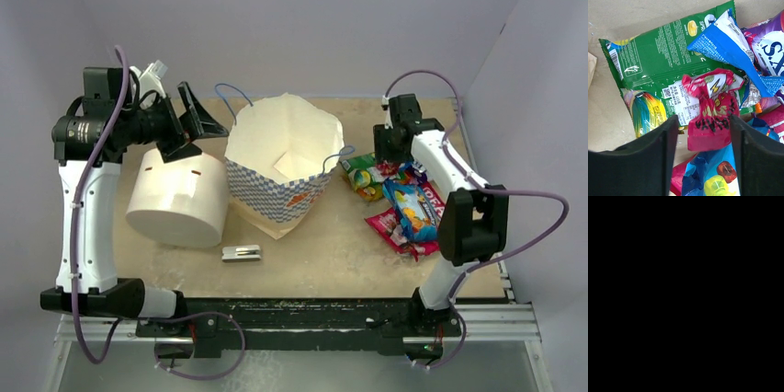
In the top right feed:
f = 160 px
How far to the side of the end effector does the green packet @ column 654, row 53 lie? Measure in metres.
0.057 m left, roughly.

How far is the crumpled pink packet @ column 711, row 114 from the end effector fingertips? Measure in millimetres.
roughly 7 mm

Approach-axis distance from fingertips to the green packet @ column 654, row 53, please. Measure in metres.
0.074 m forward.

